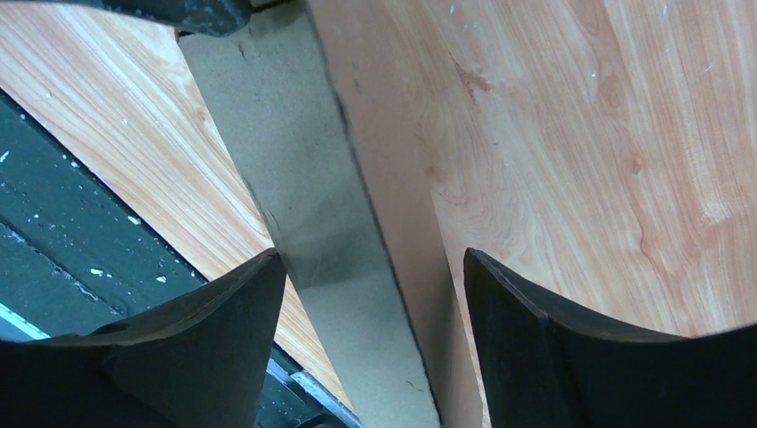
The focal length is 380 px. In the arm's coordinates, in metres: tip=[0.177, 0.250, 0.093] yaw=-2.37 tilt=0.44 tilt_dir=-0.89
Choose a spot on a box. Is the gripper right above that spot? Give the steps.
Box: pixel (356, 223)
Spot straight below the gripper: (359, 258)
Error right in the image ≈ 0.000 m
Error up in the image ≈ 0.028 m
Image right, in the arm's axes = (cos(yaw), sin(yaw)) = (cos(-2.37), sin(-2.37)) = (-0.717, -0.697)
Image up, in the arm's axes = (-sin(yaw), cos(yaw)) = (0.697, -0.717)
Move = error right × image right + error up × image up = 0.000 × (-0.717, -0.697) + 0.028 × (0.697, -0.717) = (0.020, -0.020) m
Goal = tip + move = (0.177, 0.250) + (0.020, -0.020) = (0.197, 0.230) m
Length of the move = √(0.020² + (-0.020)²) = 0.028 m
Lined up (within 0.02 m)? 0.028 ≥ 0.02, so no
